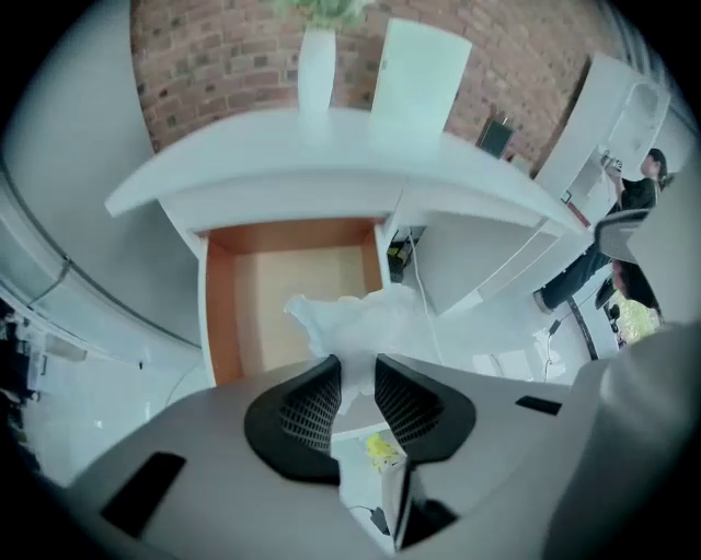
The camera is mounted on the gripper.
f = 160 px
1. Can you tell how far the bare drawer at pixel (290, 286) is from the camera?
32.5 cm
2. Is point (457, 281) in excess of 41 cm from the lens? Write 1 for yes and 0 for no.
1
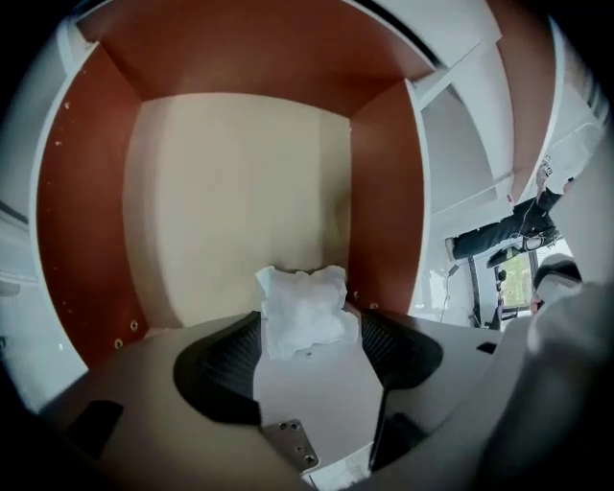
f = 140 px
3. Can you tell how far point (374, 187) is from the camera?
14.0 cm
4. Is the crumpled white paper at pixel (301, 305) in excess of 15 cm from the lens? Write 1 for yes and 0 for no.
0
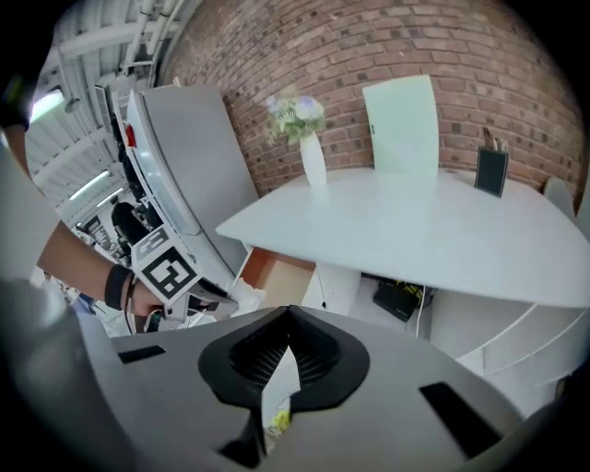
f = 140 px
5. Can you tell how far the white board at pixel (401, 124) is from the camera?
32.0 cm
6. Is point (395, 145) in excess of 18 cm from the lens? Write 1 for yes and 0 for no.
1
